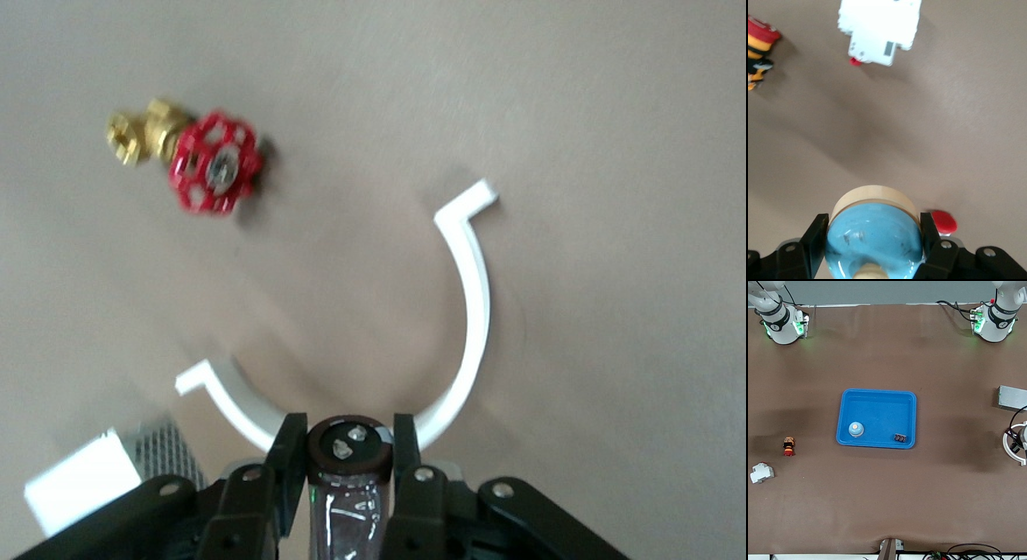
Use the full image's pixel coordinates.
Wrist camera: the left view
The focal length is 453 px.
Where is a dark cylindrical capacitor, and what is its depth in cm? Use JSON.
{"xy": [347, 453], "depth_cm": 14.1}
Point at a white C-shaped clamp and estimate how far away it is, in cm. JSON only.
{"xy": [472, 305], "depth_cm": 19.4}
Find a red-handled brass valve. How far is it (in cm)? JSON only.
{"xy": [208, 161], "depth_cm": 20.7}
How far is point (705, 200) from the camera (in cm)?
18.2
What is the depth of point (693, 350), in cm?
19.1
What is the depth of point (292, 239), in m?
0.243
